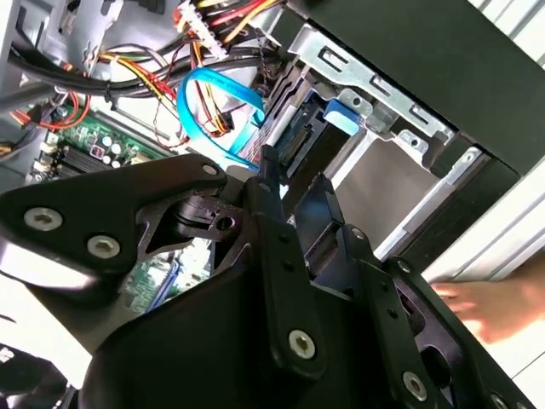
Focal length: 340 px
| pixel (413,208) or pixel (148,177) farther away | Pixel (413,208) |
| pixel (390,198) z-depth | 221 millimeters |
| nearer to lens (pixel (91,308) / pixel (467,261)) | Pixel (91,308) |
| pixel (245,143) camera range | 240 millimeters |
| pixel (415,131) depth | 158 millimeters |
